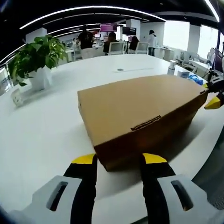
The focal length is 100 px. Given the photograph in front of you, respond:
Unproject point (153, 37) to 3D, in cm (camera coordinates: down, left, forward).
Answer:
(-262.0, -137.7, 247.3)

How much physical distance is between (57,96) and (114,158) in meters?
0.381

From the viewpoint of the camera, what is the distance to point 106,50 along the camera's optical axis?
7.663 ft

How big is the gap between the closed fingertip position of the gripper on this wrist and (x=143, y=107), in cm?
6.5

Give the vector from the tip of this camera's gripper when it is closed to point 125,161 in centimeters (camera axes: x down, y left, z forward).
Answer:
(5.0, -1.8, 5.1)

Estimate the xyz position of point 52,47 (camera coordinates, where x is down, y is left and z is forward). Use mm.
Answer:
(-359, 343, 393)

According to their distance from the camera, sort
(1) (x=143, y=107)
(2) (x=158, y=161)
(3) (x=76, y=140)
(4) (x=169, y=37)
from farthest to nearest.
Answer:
(4) (x=169, y=37) > (3) (x=76, y=140) > (1) (x=143, y=107) > (2) (x=158, y=161)

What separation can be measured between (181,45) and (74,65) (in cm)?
533.6

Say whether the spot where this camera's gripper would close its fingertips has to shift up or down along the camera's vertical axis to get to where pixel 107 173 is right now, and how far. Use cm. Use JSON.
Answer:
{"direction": "down", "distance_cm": 6.6}

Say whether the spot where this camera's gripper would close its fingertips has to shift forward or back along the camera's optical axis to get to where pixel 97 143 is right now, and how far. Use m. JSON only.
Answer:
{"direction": "back", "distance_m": 0.038}

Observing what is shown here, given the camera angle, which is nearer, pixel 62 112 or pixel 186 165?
pixel 186 165

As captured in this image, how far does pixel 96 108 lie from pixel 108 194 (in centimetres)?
15.0

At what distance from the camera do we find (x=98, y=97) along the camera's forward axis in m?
0.160

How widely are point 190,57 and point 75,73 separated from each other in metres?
4.596

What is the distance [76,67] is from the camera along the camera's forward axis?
0.685m

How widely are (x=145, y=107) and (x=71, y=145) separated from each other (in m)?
0.182

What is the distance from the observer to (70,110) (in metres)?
0.303

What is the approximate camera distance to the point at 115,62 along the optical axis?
72.5cm

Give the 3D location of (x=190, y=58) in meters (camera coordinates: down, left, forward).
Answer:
(-2.296, -3.242, 2.697)

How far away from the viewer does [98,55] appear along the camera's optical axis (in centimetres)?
275.6

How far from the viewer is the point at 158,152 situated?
18.2 cm

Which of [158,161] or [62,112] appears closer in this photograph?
[158,161]

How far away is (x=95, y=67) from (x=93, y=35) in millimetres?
2473

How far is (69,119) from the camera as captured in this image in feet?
0.892

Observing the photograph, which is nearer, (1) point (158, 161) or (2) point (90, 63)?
(1) point (158, 161)

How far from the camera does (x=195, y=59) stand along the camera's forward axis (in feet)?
8.166

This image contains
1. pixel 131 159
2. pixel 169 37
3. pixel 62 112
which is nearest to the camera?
pixel 131 159
